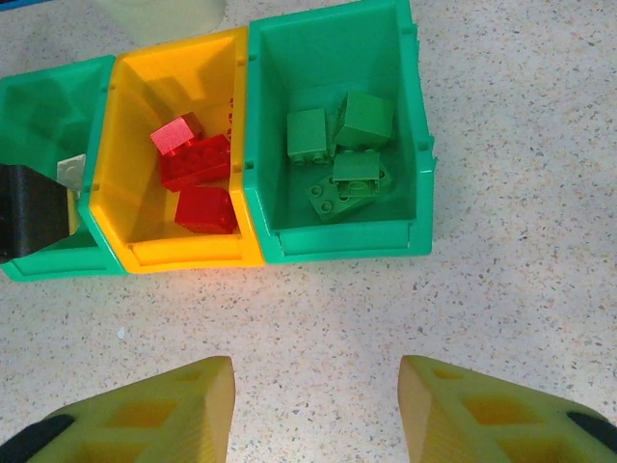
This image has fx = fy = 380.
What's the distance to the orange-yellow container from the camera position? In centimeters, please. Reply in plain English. About 33.2 cm from the camera.
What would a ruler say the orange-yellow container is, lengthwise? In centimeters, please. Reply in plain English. About 18.2 cm.
